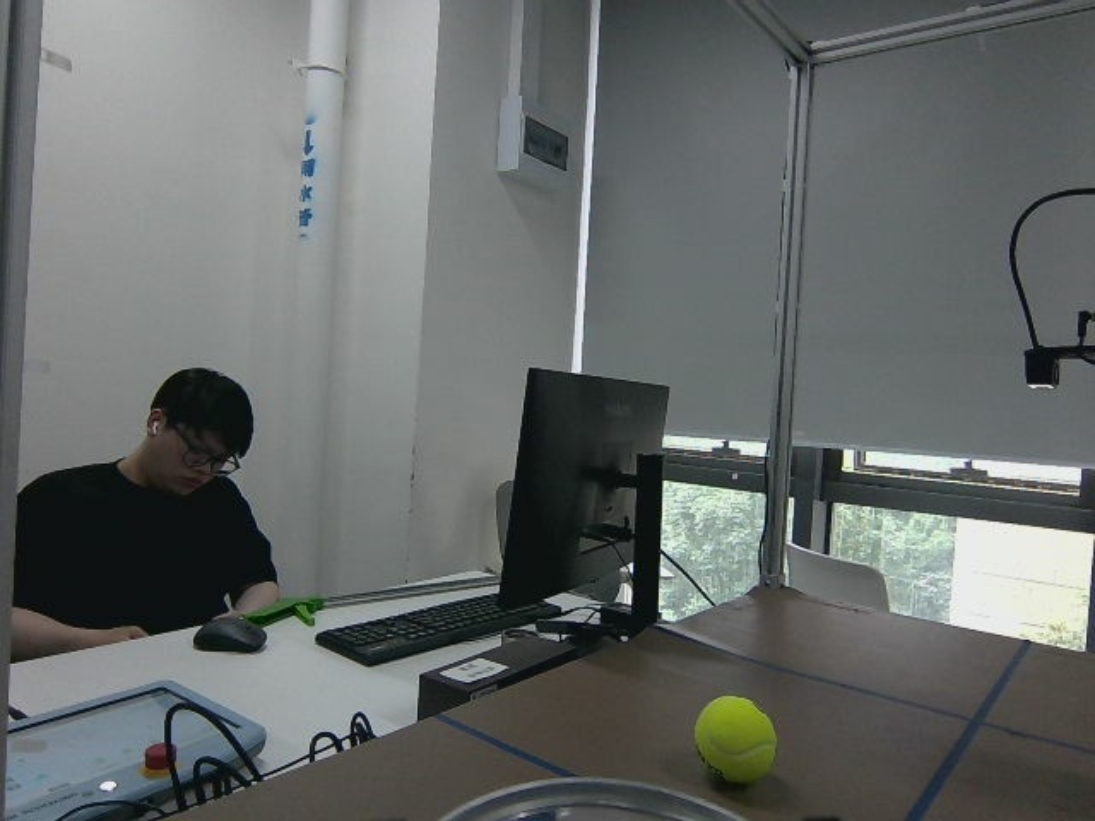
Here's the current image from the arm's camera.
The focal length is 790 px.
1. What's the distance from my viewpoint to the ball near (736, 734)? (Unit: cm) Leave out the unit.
65.2
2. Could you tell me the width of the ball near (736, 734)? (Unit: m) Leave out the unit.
0.066
